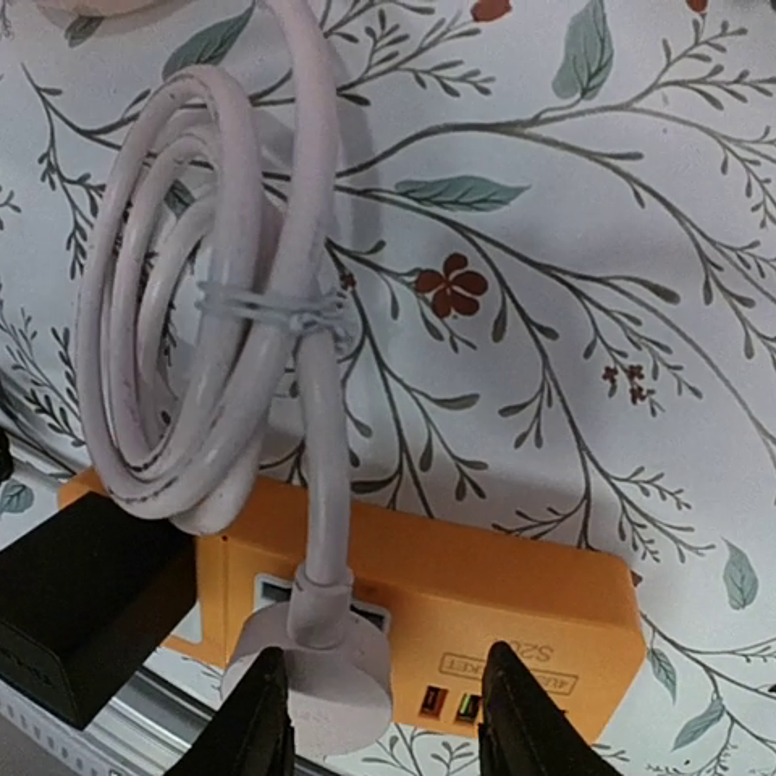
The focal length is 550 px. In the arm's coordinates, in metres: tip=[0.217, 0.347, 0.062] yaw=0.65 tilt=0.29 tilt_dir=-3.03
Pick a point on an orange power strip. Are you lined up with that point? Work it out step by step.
Orange power strip: at (451, 589)
Going straight down, the gripper lands at: (393, 642)
Error right in the picture ≈ 0.009 m
Error up in the picture ≈ 0.001 m
Picture right, in the arm's axes = (cos(yaw), sin(yaw)) = (cos(0.65), sin(0.65)) = (0.796, 0.605)
Picture up, in the arm's axes = (-sin(yaw), cos(yaw)) = (-0.605, 0.796)
Move = error right · picture right + error up · picture up = 0.009 · (0.796, 0.605) + 0.001 · (-0.605, 0.796) = (0.007, 0.006) m
Goal = tip + move = (0.217, 0.347) + (0.007, 0.006) = (0.224, 0.353) m
Distance to move = √(0.007² + 0.006²) = 0.009 m
Lined up (within 0.02 m)? 0.009 < 0.02, so yes
